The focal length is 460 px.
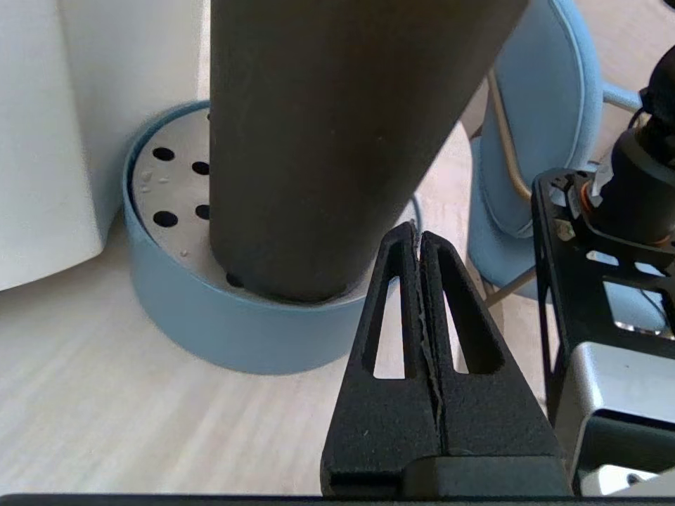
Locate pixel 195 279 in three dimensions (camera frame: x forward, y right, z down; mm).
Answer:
(162, -49, 9)

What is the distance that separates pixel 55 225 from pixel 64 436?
76 mm

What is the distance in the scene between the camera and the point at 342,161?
12.0cm

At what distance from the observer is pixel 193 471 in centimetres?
17.1

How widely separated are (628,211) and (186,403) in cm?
37.3

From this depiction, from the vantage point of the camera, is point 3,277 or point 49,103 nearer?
point 49,103

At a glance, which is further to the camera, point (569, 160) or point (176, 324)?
point (569, 160)

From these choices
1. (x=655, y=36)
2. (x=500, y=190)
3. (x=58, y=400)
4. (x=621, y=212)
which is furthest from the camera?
(x=655, y=36)

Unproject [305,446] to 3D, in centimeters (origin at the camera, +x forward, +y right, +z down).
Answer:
(18.7, -1.3, 7.9)

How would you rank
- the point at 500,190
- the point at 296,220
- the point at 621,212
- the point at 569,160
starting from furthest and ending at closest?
1. the point at 500,190
2. the point at 569,160
3. the point at 621,212
4. the point at 296,220

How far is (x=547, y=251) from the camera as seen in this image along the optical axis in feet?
1.27

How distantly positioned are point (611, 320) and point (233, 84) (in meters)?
0.34

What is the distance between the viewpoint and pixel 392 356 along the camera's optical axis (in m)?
0.22

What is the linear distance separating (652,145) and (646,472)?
245 millimetres

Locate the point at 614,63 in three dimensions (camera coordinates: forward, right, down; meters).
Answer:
(1.074, 0.683, -0.468)

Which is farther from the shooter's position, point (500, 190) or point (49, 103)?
point (500, 190)

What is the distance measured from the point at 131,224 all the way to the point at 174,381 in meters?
0.07

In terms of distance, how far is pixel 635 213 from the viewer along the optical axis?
36.9 centimetres

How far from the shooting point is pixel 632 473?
0.26 m

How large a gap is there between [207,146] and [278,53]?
0.11 metres

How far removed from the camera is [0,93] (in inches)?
5.21

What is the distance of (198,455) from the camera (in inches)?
6.90

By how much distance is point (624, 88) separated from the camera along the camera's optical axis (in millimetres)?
1086
